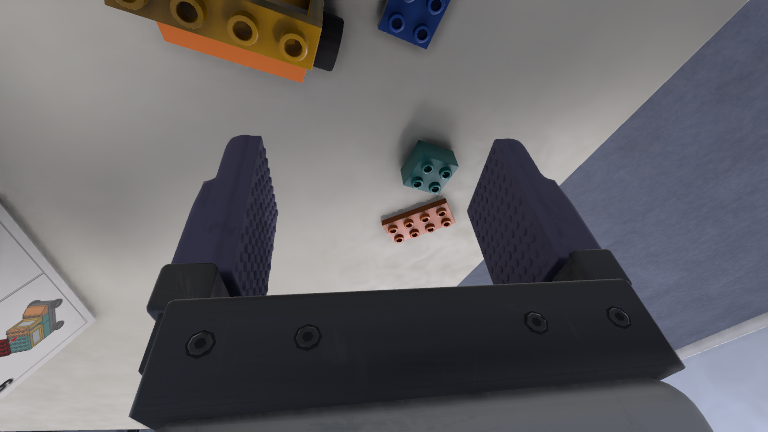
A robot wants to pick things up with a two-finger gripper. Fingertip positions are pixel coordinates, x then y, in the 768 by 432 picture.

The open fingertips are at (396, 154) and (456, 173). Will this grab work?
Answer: Yes

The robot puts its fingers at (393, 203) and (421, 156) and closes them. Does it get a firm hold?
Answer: No

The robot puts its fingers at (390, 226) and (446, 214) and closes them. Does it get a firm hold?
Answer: No

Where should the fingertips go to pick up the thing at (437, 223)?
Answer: [[408, 203], [426, 236]]

